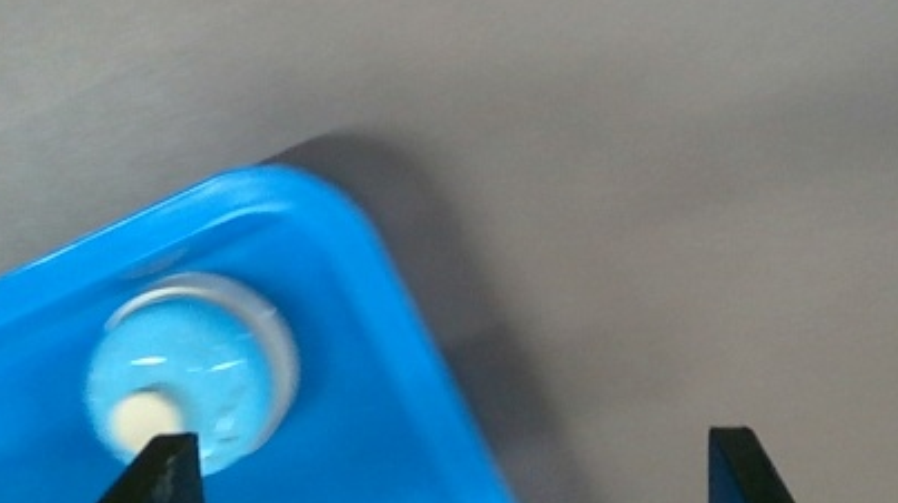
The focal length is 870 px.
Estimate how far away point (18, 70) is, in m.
0.285
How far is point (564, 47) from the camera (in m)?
0.269
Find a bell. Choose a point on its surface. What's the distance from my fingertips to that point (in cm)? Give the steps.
Where the fingertips would meet: pixel (454, 446), depth ≈ 16.4 cm
Bell: pixel (194, 368), depth ≈ 25.7 cm
Ahead = object depth − fingertip depth = 25.7 − 16.4 = 9.3 cm
Right of the fingertips ≈ -8.4 cm
Down from the fingertips ≈ 1.1 cm
Straight-line distance = √(ahead² + right² + down²) = √(9.3² + (-8.4)² + 1.1²) = 12.6 cm
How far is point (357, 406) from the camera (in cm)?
29.4
